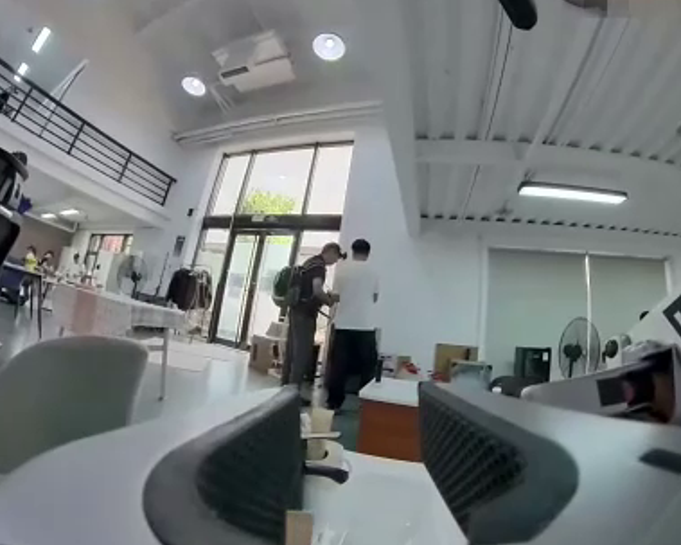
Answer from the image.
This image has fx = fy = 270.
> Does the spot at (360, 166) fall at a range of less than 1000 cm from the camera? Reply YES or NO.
YES.
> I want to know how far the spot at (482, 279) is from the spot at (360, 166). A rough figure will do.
283 cm.
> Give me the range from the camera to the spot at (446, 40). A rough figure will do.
129 cm.
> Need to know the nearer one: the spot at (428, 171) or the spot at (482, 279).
The spot at (428, 171).
